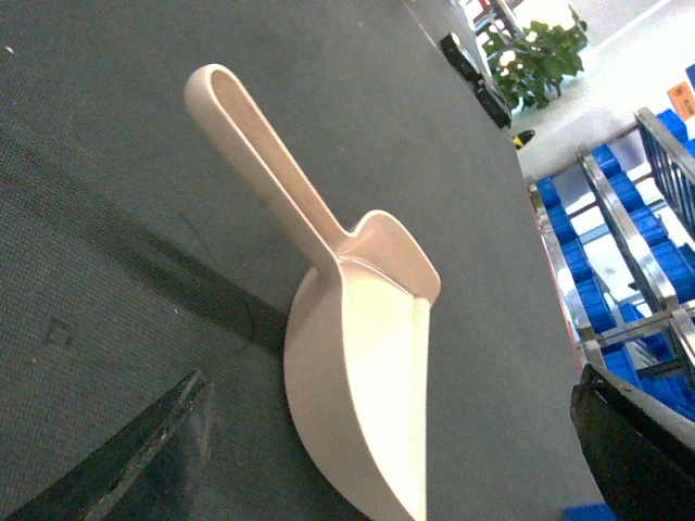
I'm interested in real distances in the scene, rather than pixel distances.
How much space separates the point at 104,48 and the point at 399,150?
1.334 ft

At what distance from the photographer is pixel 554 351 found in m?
0.743

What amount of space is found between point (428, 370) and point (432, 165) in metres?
0.405

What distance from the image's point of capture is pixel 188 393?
9.1 cm

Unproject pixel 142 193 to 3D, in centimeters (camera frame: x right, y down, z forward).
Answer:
(-12.7, -4.6, 25.7)

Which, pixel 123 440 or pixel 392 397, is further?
pixel 392 397

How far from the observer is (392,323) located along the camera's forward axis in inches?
15.27

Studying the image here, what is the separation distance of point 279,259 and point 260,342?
0.230 ft

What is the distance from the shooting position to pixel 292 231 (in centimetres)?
23.8

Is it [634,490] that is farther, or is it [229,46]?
[229,46]

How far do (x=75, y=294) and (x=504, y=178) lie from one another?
1018mm

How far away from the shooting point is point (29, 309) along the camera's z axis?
0.620ft

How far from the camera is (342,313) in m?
0.234

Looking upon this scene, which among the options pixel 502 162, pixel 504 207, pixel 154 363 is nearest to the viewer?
pixel 154 363

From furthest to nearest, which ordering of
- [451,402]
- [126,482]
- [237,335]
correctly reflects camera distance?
1. [451,402]
2. [237,335]
3. [126,482]

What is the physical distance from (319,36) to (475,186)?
1.327 ft

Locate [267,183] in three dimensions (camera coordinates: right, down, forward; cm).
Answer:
(-4.5, -4.3, 21.5)

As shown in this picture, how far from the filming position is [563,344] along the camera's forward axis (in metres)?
0.798

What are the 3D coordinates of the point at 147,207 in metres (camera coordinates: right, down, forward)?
(-0.124, -0.038, 0.256)

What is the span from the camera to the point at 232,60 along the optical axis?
400 millimetres

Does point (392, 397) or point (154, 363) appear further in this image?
point (392, 397)

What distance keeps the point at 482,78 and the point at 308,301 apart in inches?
52.86

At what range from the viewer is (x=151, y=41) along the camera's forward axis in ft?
1.058
